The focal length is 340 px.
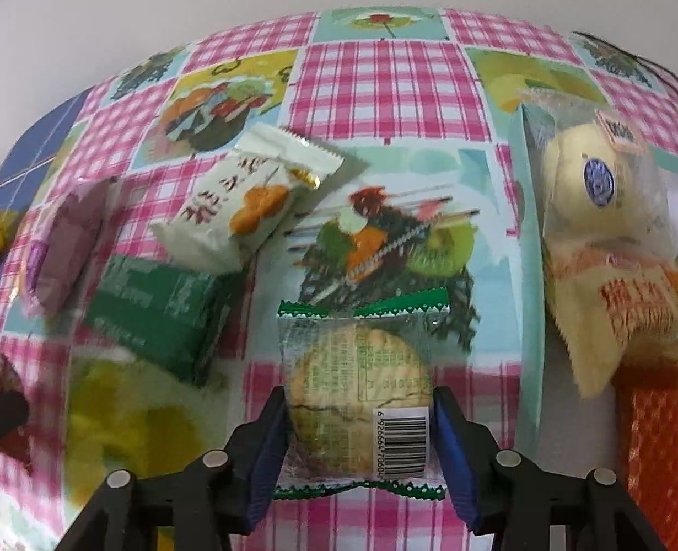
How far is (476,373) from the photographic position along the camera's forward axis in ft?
0.404

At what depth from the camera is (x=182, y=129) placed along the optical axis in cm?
21.4

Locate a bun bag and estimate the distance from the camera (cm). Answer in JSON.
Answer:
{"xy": [611, 247], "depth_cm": 9.6}

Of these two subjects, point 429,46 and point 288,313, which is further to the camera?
point 429,46

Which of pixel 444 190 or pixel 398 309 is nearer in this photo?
pixel 398 309

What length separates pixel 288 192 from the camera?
5.99 inches

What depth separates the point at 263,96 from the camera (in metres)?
0.213

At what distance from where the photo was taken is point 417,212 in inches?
6.26

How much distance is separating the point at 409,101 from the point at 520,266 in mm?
122

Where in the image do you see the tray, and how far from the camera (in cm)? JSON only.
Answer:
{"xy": [531, 303], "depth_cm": 11.7}

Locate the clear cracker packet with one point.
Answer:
(357, 396)

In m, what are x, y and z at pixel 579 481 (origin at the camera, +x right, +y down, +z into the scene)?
(0.059, 0.050, 0.057)

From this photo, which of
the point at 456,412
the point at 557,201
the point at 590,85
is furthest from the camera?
the point at 590,85

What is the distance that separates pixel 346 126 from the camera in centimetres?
18.8

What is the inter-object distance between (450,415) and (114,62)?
526 mm

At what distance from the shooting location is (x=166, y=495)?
0.201ft

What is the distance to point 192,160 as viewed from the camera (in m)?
0.199

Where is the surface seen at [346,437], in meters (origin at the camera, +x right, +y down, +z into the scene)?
(0.002, 0.050, 0.096)

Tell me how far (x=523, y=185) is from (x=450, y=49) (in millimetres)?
164

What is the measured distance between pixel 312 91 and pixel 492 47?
15.8 cm
